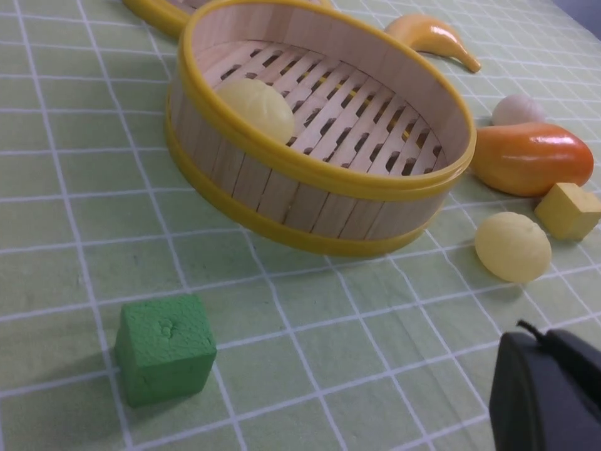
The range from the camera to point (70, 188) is 13 inches.
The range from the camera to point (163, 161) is 15 inches.
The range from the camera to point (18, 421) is 9 inches.
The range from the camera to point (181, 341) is 10 inches.
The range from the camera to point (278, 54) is 19 inches.
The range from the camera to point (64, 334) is 11 inches.
